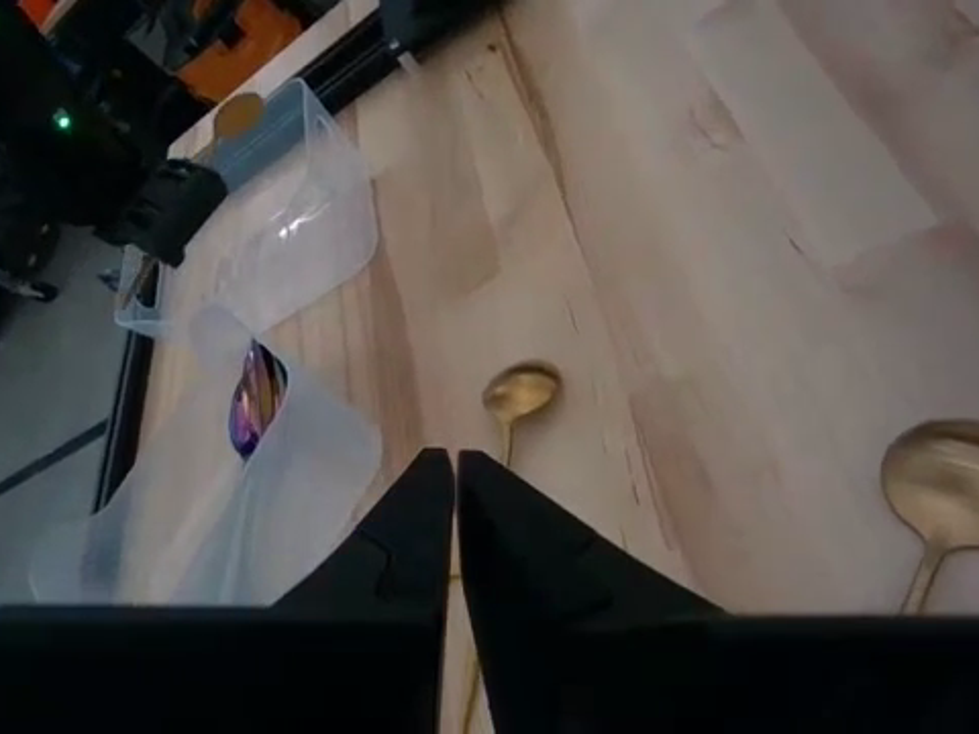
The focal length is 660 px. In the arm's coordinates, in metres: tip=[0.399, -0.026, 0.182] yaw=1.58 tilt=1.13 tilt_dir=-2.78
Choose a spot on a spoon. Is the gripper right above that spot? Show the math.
Spoon: pixel (961, 469)
Going straight down, the gripper lands at: (748, 694)
Gap right in the image ~ 0.084 m
Gap up in the image ~ 0.049 m
Image right, in the arm's axes = (cos(yaw), sin(yaw)) = (cos(1.58), sin(1.58)) = (-0.009, 1.000)
Image up, in the arm's axes = (-sin(yaw), cos(yaw)) = (-1.000, -0.009)
Move = gap right * image right + gap up * image up = 0.084 * (-0.009, 1.000) + 0.049 * (-1.000, -0.009) = (-0.050, 0.084) m
Target = tip + move = (0.399, -0.026) + (-0.050, 0.084) = (0.349, 0.058) m
Distance to move = sqrt((-0.050)**2 + 0.084**2) = 0.098 m
Lined up (within 0.02 m)? 0.098 >= 0.02, so no
